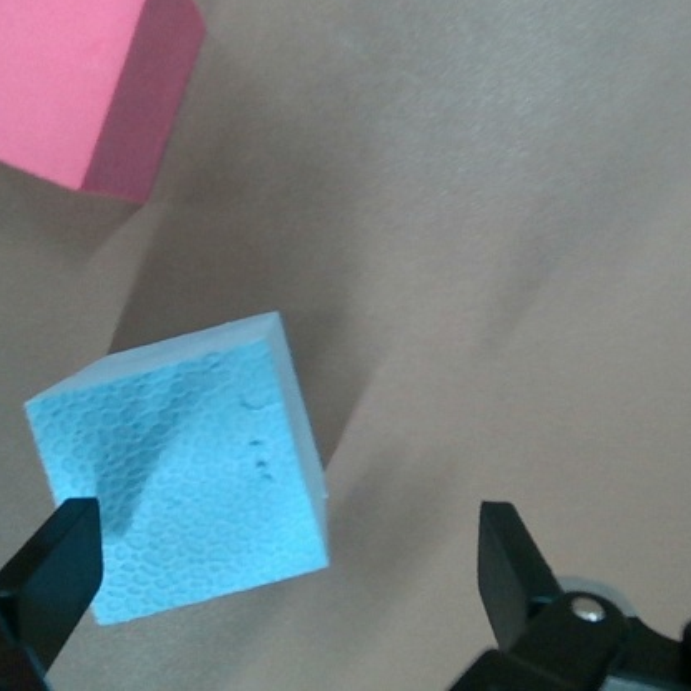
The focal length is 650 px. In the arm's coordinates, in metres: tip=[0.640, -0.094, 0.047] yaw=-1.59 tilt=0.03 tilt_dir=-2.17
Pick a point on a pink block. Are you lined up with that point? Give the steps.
Pink block: pixel (29, 30)
Where the gripper would land: (290, 542)
Error right in the image ≈ -0.055 m
Error up in the image ≈ 0.125 m
Image right, in the arm's axes = (cos(yaw), sin(yaw)) = (cos(-1.59), sin(-1.59)) = (-0.019, -1.000)
Image up, in the arm's axes = (-sin(yaw), cos(yaw)) = (1.000, -0.019)
Move = error right × image right + error up × image up = -0.055 × (-0.019, -1.000) + 0.125 × (1.000, -0.019) = (0.126, 0.053) m
New position = tip + move = (0.640, -0.094) + (0.126, 0.053) = (0.766, -0.041) m
Length of the move = √(0.126² + 0.053²) = 0.137 m
Lined up (within 0.02 m)? 0.137 ≥ 0.02, so no
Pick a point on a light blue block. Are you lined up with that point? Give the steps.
Light blue block: pixel (183, 432)
Where the gripper would land: (290, 542)
Error right in the image ≈ -0.024 m
Error up in the image ≈ 0.032 m
Image right, in the arm's axes = (cos(yaw), sin(yaw)) = (cos(-1.59), sin(-1.59)) = (-0.019, -1.000)
Image up, in the arm's axes = (-sin(yaw), cos(yaw)) = (1.000, -0.019)
Move = error right × image right + error up × image up = -0.024 × (-0.019, -1.000) + 0.032 × (1.000, -0.019) = (0.032, 0.023) m
New position = tip + move = (0.640, -0.094) + (0.032, 0.023) = (0.672, -0.071) m
Length of the move = √(0.032² + 0.023²) = 0.039 m
Lined up (within 0.02 m)? 0.039 ≥ 0.02, so no
